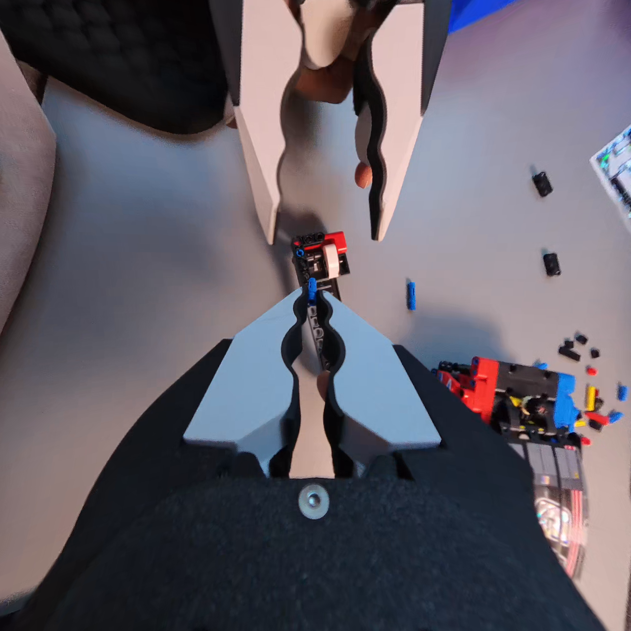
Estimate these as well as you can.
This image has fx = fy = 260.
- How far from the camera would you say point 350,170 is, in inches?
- 9 inches
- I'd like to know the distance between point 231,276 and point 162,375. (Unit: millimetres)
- 86 millimetres
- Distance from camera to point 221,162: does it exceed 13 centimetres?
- Yes
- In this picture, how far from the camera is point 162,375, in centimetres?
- 19 centimetres
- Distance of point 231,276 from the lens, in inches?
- 8 inches
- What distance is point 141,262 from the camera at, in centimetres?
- 19 centimetres
